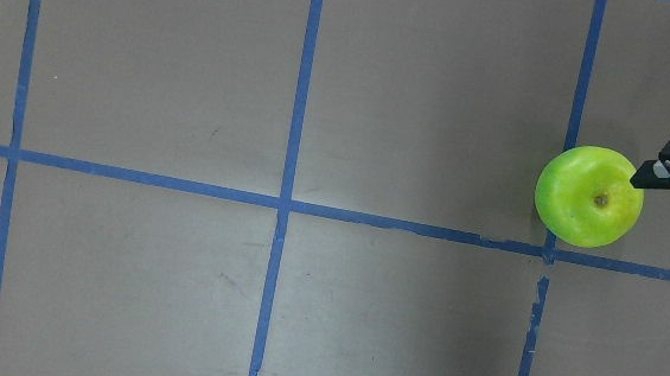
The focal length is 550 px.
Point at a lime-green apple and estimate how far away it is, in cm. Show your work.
Location: (588, 203)
Edges: (553, 231), (626, 158)
Apparent size = sqrt((626 - 553)^2 + (231 - 158)^2) = 103 px
Real size: about 7.8 cm
Distance from the camera = focal length * real size / apparent size = 550 * 7.8 / 103 = 41.7 cm
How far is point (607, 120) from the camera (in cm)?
48.1
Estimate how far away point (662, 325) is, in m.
0.498
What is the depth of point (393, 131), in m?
0.481
